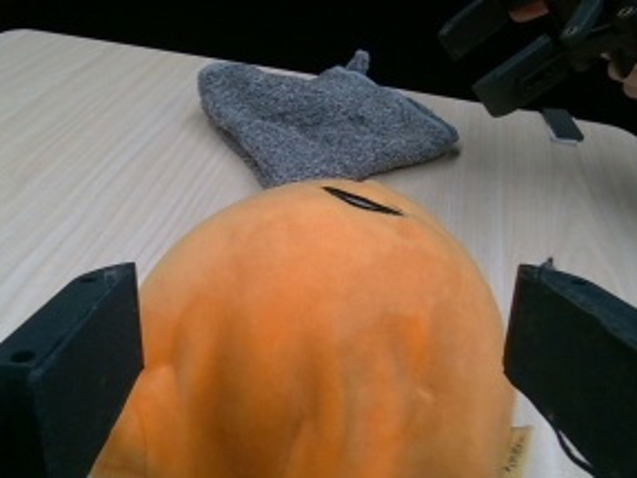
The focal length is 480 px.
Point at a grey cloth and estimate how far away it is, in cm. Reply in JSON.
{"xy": [325, 127], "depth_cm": 34.1}
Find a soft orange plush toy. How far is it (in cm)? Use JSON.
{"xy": [314, 421], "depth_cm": 10.9}
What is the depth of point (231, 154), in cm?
34.8
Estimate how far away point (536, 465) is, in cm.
20.0
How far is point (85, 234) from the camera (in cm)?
28.7
